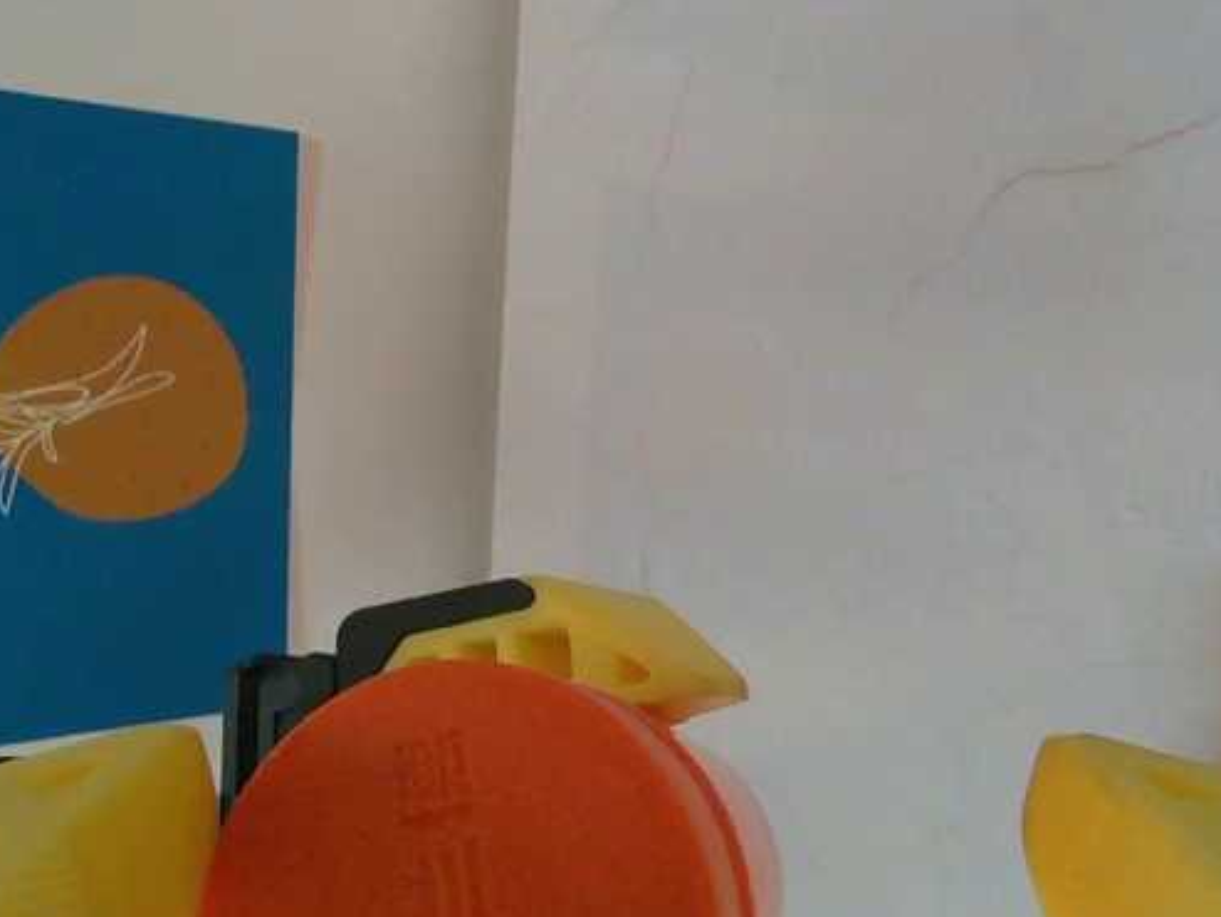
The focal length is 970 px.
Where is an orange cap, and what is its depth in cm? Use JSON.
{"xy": [488, 844], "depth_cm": 8.3}
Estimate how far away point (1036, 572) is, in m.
0.331
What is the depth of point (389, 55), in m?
0.697
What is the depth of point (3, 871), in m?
0.065
